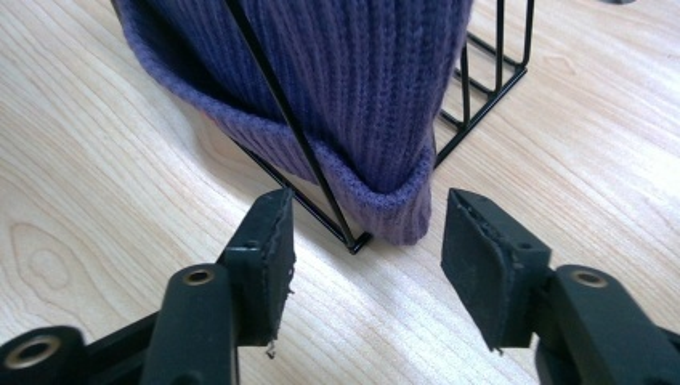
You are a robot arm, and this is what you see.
Question: Can you estimate how far the point at (198,271) is from the point at (74,159) in mm?
Answer: 165 mm

Question: Which is at a greater distance from the camera, the point at (20,323) or the point at (74,159)?
Answer: The point at (74,159)

Question: Say whether the point at (295,93) is located less than 200 mm from the camera that shot this.
Answer: Yep

